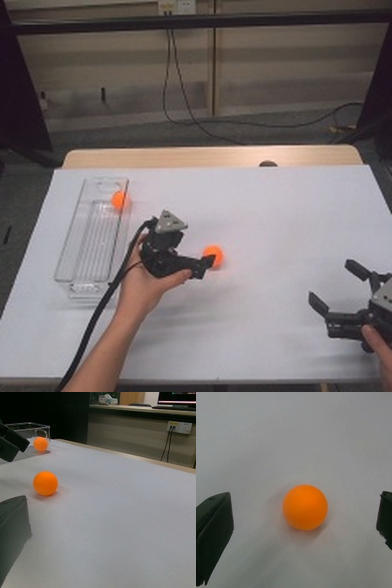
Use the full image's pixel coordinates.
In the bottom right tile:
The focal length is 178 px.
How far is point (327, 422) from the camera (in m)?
0.270
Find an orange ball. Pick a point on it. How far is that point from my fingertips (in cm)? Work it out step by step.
Where the fingertips would meet: pixel (302, 501), depth ≈ 11.4 cm
Orange ball: pixel (305, 507), depth ≈ 14.2 cm
Forward = object depth − fingertip depth = 14.2 − 11.4 = 2.8 cm
Right of the fingertips ≈ 0.4 cm
Down from the fingertips ≈ 0.7 cm
Straight-line distance = √(forward² + right² + down²) = √(2.8² + 0.4² + 0.7²) = 2.9 cm
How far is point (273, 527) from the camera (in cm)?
16.5
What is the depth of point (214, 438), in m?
0.219
